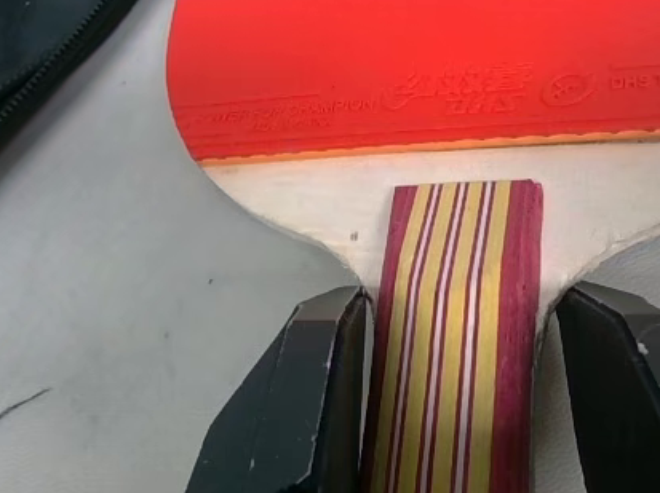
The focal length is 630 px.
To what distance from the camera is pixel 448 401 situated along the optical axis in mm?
82

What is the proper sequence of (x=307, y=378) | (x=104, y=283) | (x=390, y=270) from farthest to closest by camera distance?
(x=104, y=283), (x=390, y=270), (x=307, y=378)

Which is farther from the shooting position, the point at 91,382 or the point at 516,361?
the point at 91,382

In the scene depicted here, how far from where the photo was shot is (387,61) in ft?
0.385

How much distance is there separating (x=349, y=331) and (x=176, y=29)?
0.086 m

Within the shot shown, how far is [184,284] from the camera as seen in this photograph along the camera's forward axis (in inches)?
5.23

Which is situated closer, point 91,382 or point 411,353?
point 411,353

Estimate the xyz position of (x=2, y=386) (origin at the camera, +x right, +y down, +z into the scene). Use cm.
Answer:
(-6.6, 2.8, 13.2)

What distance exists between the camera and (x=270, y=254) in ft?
0.433

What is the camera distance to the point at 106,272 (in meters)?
0.138

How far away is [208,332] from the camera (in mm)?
127

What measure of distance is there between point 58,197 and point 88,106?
0.025m

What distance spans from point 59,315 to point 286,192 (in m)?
0.057

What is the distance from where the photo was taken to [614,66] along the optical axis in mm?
100

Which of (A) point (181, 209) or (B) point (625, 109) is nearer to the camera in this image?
(B) point (625, 109)

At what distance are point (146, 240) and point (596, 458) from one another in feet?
0.329

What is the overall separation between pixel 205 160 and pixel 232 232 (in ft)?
0.061

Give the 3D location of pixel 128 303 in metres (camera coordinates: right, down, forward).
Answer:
(-0.041, 0.012, 0.134)

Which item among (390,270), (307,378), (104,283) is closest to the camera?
(307,378)

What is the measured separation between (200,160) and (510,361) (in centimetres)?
7.1

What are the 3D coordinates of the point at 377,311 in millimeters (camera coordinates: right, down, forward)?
(7, 10, 95)

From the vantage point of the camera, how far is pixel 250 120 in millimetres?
124

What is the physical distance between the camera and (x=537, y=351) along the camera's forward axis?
0.285 feet
